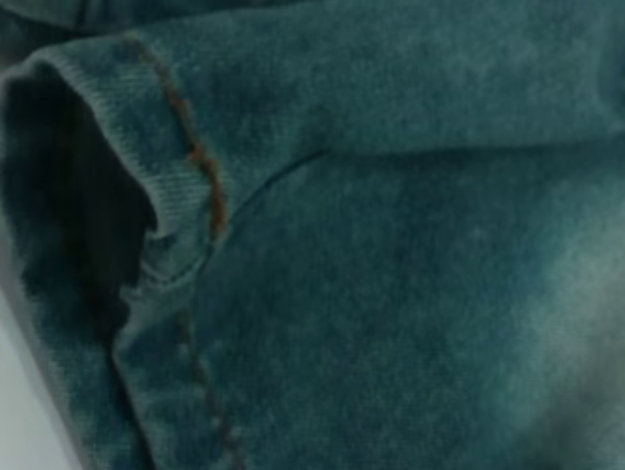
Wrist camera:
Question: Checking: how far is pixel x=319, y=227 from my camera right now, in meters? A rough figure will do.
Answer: 0.23

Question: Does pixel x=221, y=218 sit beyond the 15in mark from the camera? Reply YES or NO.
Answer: NO

